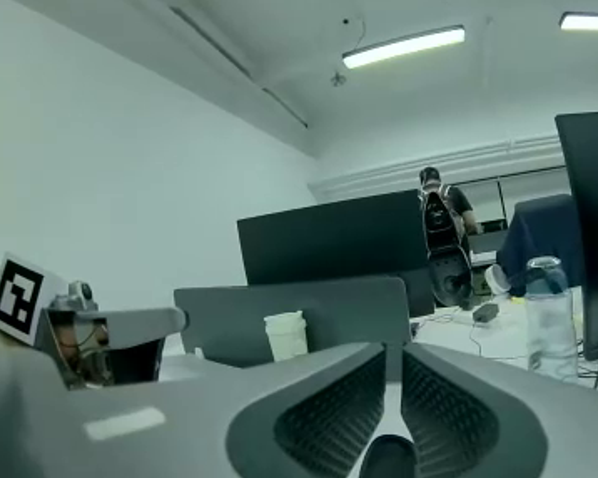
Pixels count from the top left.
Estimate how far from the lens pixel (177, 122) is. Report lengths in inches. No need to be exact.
86in.
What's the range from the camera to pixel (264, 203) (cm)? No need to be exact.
299cm.
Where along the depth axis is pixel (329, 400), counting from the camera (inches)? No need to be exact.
3in.
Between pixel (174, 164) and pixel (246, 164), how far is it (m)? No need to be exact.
0.89m.
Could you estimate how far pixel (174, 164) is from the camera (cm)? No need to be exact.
213cm.
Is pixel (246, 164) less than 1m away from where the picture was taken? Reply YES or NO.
NO.
